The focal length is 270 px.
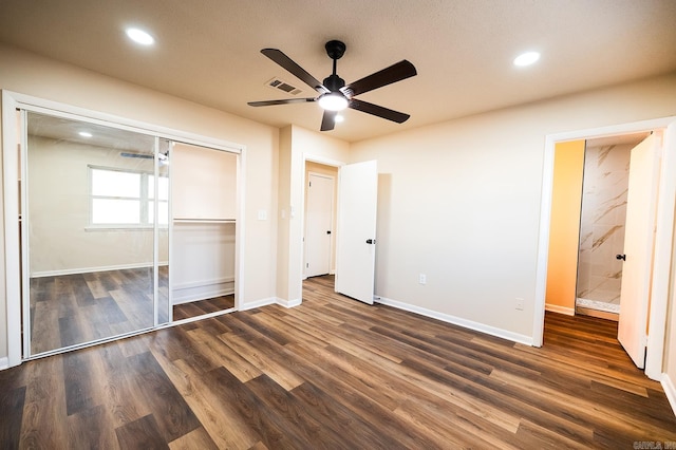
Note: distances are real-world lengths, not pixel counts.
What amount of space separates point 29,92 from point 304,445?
3.40 meters

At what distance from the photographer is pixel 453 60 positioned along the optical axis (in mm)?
2152

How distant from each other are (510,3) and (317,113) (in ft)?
7.09

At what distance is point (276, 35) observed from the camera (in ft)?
6.29

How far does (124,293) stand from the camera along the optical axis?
299 centimetres

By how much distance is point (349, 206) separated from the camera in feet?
14.3

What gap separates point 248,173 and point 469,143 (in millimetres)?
2852

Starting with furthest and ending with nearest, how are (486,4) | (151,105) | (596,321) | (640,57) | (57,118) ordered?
(596,321)
(151,105)
(57,118)
(640,57)
(486,4)

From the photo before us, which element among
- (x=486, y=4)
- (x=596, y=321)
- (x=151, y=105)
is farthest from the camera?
(x=596, y=321)

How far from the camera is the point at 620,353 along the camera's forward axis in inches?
108

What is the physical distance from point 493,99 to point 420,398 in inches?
114

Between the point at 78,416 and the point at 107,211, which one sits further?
the point at 107,211

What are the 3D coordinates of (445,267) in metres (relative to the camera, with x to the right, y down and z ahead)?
(1.39, 0.55, 3.49)

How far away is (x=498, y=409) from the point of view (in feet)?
6.17

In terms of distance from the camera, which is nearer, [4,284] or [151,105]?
[4,284]

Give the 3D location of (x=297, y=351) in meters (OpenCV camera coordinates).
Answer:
(-0.39, 1.22, 2.61)

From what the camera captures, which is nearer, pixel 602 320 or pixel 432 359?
pixel 432 359

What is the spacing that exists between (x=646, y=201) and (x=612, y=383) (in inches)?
65.2

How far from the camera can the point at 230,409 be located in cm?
182

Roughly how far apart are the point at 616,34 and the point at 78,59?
4.08 metres

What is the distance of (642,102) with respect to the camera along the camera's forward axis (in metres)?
2.33

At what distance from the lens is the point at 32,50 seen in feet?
7.16

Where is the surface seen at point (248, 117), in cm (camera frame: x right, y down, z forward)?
(-118, -142, 358)
